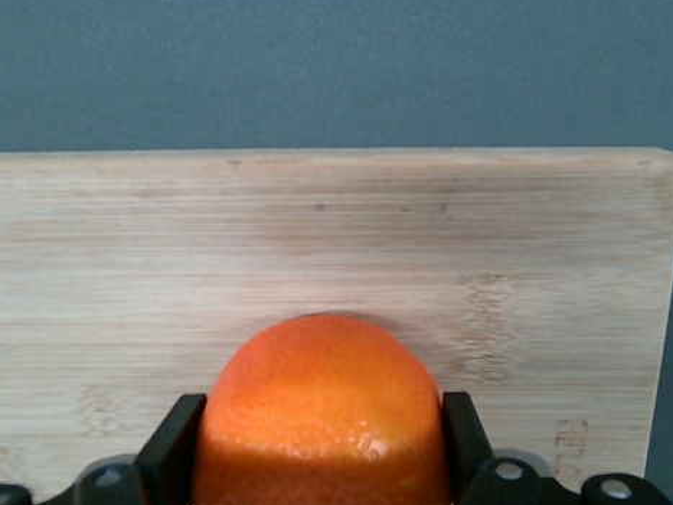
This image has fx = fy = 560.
Input: What's the distance from my viewpoint to the orange at (319, 443)? No need to be exact.
Output: Roughly 126 mm.
Input: Is the cutting board at (185, 267) farther from the camera than pixel (329, 445)? (yes/no)
Output: Yes.
Input: Estimate depth: pixel (312, 439). No need to be exact.
Output: Roughly 126 mm.
Input: Estimate how far from the lens pixel (128, 347) is. No need to be exact.
Output: Roughly 180 mm.
Input: For the log: distance between the cutting board at (185, 267) and the orange at (319, 443)? No need to be exact.
Output: Roughly 71 mm.
Input: How far is pixel (438, 309) from where the picture was taken? No need to be exact.
Output: Roughly 167 mm.
